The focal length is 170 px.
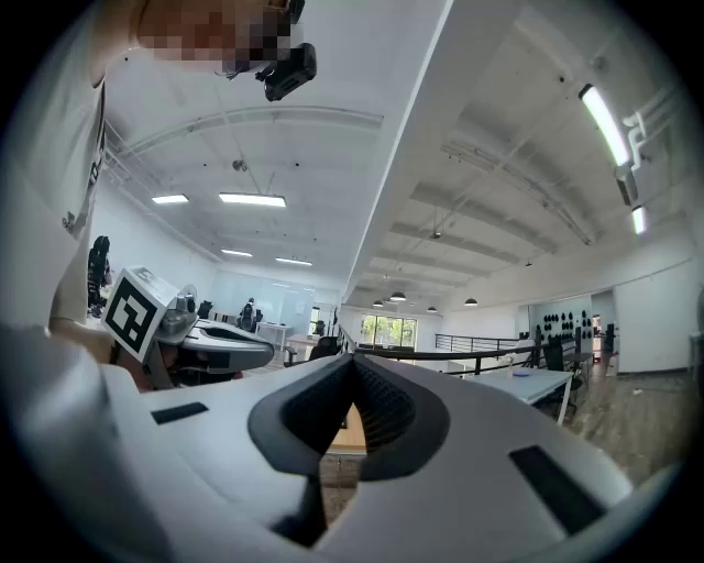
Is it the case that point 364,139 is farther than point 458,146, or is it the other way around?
point 364,139

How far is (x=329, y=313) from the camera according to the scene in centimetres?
629.4

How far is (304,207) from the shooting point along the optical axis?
4.01 meters

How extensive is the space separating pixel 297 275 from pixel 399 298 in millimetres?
4051

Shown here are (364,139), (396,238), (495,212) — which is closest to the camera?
(364,139)

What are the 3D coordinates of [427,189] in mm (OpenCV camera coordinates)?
(1398, -1657, 2813)

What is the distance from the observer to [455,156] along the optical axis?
5.730 ft

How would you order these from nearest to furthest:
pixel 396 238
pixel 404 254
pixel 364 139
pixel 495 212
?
pixel 364 139 < pixel 495 212 < pixel 396 238 < pixel 404 254

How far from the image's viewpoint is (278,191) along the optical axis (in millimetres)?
3491

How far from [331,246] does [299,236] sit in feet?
4.01

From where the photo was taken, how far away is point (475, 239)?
4149 millimetres

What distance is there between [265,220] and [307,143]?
3281 mm

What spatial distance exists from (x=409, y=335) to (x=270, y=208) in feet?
23.28

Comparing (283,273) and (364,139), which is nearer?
(364,139)

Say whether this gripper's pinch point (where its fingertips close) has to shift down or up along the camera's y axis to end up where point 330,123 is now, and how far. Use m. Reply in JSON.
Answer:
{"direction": "up", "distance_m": 2.194}

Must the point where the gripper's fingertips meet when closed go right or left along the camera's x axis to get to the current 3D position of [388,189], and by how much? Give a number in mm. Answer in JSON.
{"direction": "right", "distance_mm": 256}

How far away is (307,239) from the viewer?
5770mm

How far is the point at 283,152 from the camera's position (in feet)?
7.91

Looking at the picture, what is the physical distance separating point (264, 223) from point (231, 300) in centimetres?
347.6

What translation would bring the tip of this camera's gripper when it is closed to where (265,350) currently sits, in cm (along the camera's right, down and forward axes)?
(-9.6, 3.3, 6.5)

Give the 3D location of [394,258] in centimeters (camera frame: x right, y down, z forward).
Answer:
(145.0, -63.0, 585.5)

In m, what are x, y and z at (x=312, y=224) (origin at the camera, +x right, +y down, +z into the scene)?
(-1.238, -1.557, 4.808)

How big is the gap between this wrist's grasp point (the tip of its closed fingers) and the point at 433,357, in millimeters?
2010

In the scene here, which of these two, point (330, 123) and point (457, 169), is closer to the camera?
point (330, 123)

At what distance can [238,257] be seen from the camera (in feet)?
20.66

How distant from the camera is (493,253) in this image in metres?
4.47

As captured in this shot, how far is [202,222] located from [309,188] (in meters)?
5.13
